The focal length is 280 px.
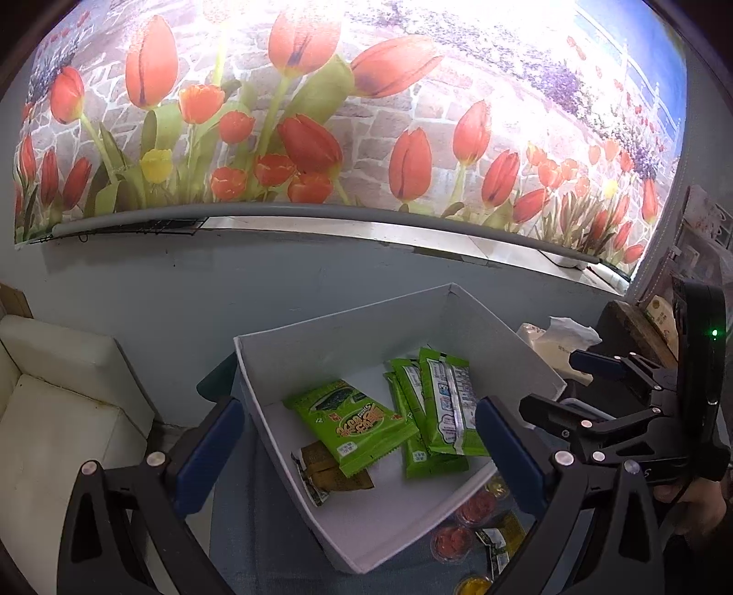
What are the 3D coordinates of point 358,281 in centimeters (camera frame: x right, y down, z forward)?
(-0.5, -5.6, 44.8)

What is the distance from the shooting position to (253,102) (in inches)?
9.24

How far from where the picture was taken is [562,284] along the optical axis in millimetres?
496

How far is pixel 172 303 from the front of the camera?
430 mm

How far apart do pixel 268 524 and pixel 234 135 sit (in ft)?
1.37

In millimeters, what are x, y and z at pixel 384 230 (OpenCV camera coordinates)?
(36, -138, 438)

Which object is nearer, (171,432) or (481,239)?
(481,239)

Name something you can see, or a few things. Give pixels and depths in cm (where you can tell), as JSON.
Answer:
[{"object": "white cardboard box", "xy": [321, 339], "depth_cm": 28.5}, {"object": "tissue pack", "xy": [559, 339], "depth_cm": 34.5}, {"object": "green seaweed snack packet", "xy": [353, 421], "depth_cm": 25.5}, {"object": "white sofa", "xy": [55, 412]}, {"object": "brown packet", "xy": [335, 472]}]

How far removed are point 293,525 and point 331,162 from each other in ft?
1.31

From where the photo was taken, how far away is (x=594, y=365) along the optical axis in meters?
0.18

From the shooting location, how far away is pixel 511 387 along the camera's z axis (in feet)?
1.04

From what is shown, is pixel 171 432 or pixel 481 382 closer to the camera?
pixel 481 382

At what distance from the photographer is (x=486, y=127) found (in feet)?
0.96

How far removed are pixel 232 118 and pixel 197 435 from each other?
330mm

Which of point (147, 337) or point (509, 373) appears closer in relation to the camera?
point (509, 373)

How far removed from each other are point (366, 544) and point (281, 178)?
1.354ft

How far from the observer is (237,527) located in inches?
7.58

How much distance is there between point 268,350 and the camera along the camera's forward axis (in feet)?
0.83
